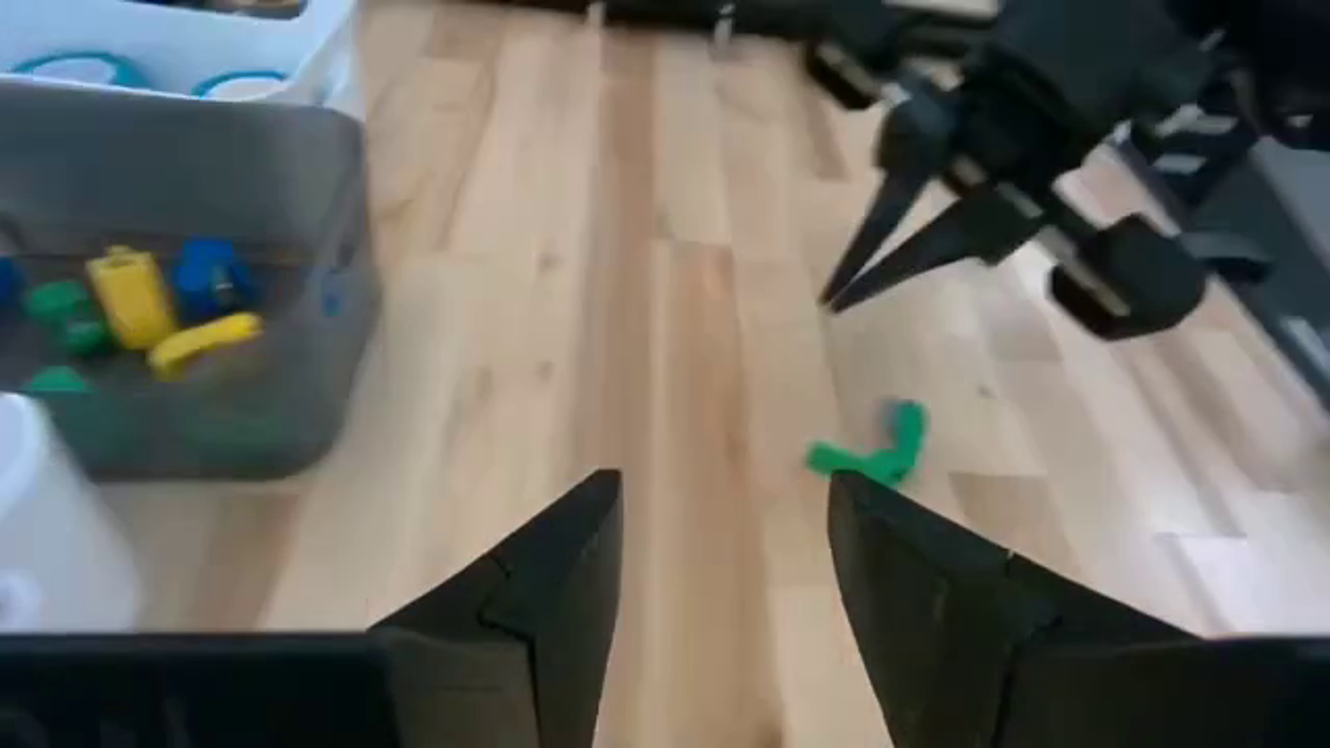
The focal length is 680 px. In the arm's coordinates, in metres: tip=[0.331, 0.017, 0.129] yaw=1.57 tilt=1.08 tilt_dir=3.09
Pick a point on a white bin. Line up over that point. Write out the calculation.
White bin: pixel (71, 589)
Spot straight below the gripper: (657, 734)
Error right in the image ≈ -0.168 m
Error up in the image ≈ 0.021 m
Image right, in the arm's axes = (cos(yaw), sin(yaw)) = (cos(1.57), sin(1.57)) = (0.001, 1.000)
Image up, in the arm's axes = (-sin(yaw), cos(yaw)) = (-1.000, 0.001)
Move = error right * image right + error up * image up = -0.168 * (0.001, 1.000) + 0.021 * (-1.000, 0.001) = (-0.021, -0.168) m
New position = tip + move = (0.331, 0.017) + (-0.021, -0.168) = (0.310, -0.151) m
Length of the move = sqrt((-0.021)^2 + (-0.168)^2) = 0.169 m
Lined up before the move (within 0.02 m)? 0.169 >= 0.02, so no
